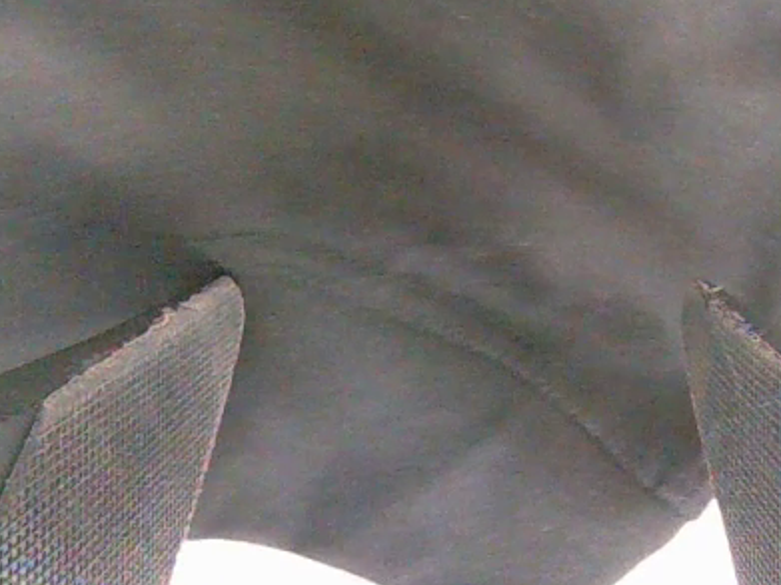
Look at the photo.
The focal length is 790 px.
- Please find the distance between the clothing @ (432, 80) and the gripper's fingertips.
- about 42 mm
